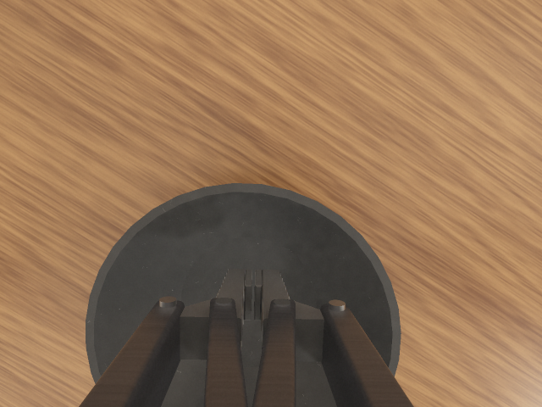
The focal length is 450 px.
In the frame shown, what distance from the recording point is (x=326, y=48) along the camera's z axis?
18.6 centimetres

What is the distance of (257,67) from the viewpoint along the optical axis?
0.613ft

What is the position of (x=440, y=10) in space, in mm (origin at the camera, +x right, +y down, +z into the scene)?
(69, -79, 184)

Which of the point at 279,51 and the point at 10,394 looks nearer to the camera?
the point at 279,51

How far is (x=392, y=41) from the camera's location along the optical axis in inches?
7.30

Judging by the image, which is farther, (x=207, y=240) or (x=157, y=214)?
(x=207, y=240)

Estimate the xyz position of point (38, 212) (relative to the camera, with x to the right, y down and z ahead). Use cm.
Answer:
(-10.1, 0.4, 19.6)

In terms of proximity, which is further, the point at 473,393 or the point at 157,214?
the point at 473,393

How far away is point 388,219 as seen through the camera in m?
0.20

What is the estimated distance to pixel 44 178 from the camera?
0.19 metres

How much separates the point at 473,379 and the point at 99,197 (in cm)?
18.6

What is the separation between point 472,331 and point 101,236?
0.17m

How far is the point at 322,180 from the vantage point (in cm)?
19.3

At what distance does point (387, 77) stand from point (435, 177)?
4.7cm

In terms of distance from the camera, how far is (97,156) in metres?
0.19

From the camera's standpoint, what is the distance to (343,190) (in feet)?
0.64

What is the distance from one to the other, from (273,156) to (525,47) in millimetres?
113
